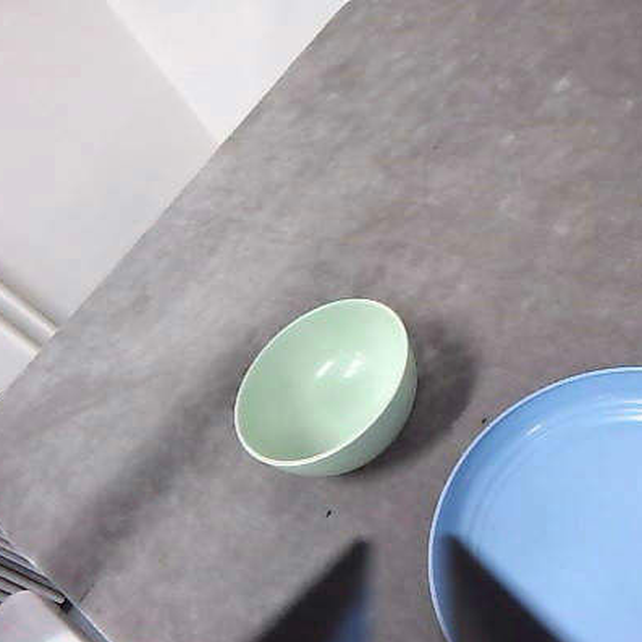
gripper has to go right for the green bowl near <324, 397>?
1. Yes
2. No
2
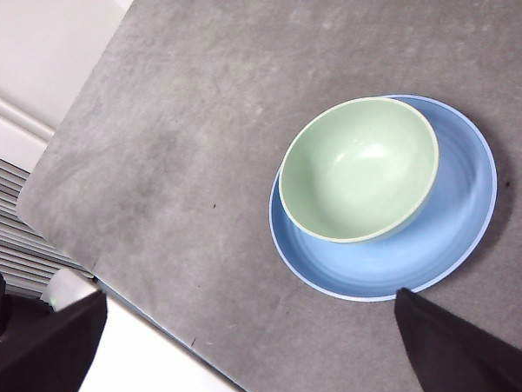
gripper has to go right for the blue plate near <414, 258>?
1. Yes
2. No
1
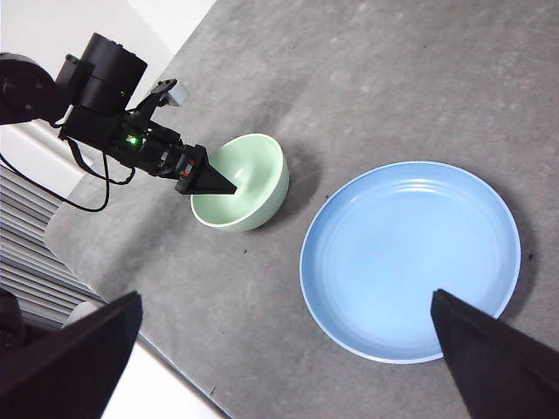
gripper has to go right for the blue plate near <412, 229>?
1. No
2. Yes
2
